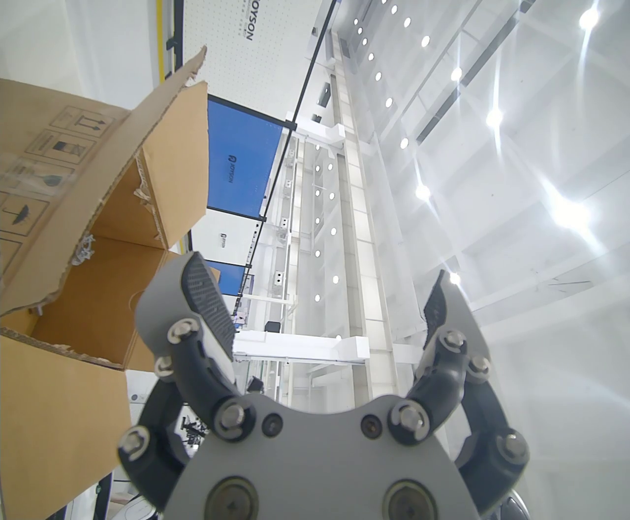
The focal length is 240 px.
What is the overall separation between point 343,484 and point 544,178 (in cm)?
459.8

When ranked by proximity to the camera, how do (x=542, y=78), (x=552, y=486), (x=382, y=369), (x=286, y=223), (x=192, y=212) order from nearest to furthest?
(x=192, y=212)
(x=552, y=486)
(x=542, y=78)
(x=382, y=369)
(x=286, y=223)

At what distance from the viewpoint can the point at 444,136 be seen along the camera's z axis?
466.1 cm

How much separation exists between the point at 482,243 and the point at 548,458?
3172mm

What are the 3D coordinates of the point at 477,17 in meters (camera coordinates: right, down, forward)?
(2.893, -4.517, 3.899)

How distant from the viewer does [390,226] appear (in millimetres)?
5609

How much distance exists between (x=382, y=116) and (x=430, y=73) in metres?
1.589

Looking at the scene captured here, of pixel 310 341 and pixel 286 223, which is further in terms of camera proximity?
pixel 286 223

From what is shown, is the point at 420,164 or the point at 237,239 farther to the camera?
the point at 420,164

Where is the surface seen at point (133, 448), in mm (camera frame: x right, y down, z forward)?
(-52, 52, 60)

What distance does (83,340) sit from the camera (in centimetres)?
35.7

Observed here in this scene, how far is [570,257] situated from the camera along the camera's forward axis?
9.494 ft

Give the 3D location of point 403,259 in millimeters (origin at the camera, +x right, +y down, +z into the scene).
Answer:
(1802, -12, 5154)

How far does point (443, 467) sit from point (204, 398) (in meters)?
0.063

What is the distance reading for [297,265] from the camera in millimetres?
7485

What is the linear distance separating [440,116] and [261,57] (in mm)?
4457

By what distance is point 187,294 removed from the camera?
0.088 m

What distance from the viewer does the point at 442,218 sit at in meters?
4.445

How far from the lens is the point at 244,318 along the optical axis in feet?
21.941

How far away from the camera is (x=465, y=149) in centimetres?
422.7

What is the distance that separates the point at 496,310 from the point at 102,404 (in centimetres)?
474.4

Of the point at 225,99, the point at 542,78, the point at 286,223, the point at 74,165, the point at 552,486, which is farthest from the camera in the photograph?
the point at 286,223
